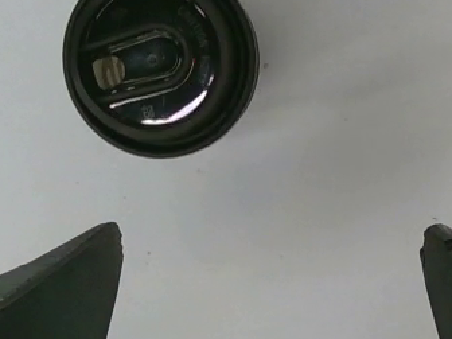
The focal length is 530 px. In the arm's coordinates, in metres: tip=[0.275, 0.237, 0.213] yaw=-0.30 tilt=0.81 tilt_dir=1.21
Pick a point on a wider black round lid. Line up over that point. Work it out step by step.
Wider black round lid: at (159, 49)
Going straight down, the gripper lands at: (257, 176)
Gap right in the picture ≈ -0.044 m
Gap up in the picture ≈ 0.065 m
Picture right, in the arm's axes = (cos(yaw), sin(yaw)) = (cos(-0.30), sin(-0.30)) = (0.955, -0.296)
Picture up, in the arm's axes = (-sin(yaw), cos(yaw)) = (0.296, 0.955)
Move = gap right × picture right + gap up × picture up = -0.044 × (0.955, -0.296) + 0.065 × (0.296, 0.955) = (-0.023, 0.075) m
Goal = tip + move = (0.275, 0.237) + (-0.023, 0.075) = (0.252, 0.312) m
Distance to move = √((-0.023)² + 0.075²) = 0.078 m
Lined up to begin with (within 0.02 m)? 0.078 ≥ 0.02, so no
